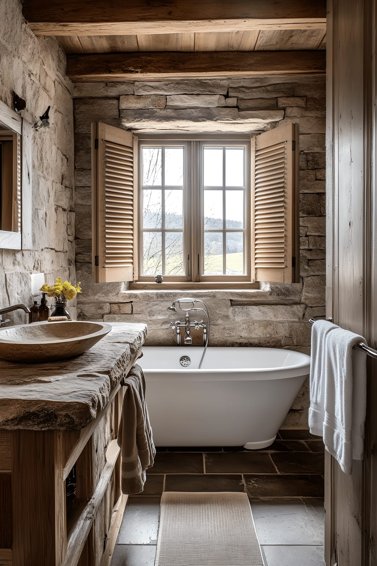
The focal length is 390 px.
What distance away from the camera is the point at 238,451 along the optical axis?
2.67 m

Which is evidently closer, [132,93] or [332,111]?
[332,111]

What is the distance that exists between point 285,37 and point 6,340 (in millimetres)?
2734

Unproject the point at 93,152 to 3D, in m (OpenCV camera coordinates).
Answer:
(-0.72, -0.98, 2.92)

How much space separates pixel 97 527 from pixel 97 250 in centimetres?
188

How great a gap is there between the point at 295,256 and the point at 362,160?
169cm

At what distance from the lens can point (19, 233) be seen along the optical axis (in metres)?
2.02

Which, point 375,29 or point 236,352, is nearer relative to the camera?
point 375,29

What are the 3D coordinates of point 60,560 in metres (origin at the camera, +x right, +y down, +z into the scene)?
(-0.31, 0.67, 0.94)

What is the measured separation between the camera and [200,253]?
3340 millimetres

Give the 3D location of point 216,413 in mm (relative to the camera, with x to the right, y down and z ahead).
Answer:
(183, 837, 2490)

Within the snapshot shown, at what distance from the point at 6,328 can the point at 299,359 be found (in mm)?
2046

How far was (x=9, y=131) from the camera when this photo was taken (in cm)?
190

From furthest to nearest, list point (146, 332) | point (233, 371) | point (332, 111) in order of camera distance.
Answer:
point (233, 371)
point (146, 332)
point (332, 111)

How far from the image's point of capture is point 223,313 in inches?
123

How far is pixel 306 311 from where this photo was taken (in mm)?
3100

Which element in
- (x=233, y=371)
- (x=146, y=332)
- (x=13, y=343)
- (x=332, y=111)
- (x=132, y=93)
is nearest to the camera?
(x=13, y=343)

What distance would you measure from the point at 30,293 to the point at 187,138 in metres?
1.89

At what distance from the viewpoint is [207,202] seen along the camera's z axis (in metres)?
3.35

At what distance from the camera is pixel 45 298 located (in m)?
2.28

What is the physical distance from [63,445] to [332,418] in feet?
3.01

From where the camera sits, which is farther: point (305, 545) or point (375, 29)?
point (305, 545)

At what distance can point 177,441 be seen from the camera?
2611 mm
